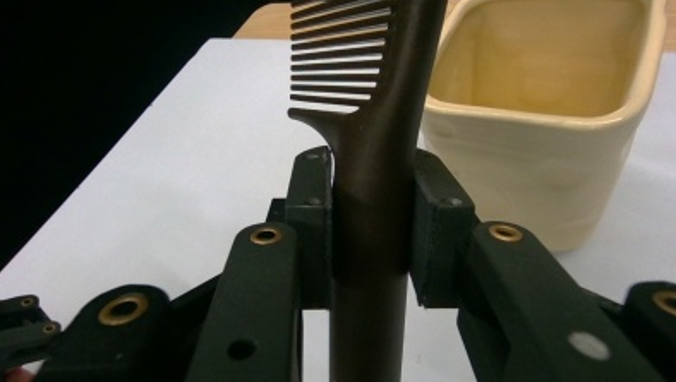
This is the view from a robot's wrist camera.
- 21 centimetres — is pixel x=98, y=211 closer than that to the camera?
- no
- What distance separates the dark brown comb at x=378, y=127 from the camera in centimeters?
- 8.7 centimetres
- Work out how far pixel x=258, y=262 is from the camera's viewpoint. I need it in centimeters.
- 6.8 centimetres
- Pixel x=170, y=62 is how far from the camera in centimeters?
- 108.6 centimetres
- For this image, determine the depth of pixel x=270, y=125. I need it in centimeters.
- 35.3 centimetres
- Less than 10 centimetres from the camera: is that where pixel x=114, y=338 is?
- yes
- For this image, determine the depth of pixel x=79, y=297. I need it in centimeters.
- 31.7 centimetres
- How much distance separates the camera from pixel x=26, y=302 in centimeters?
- 20.3 centimetres
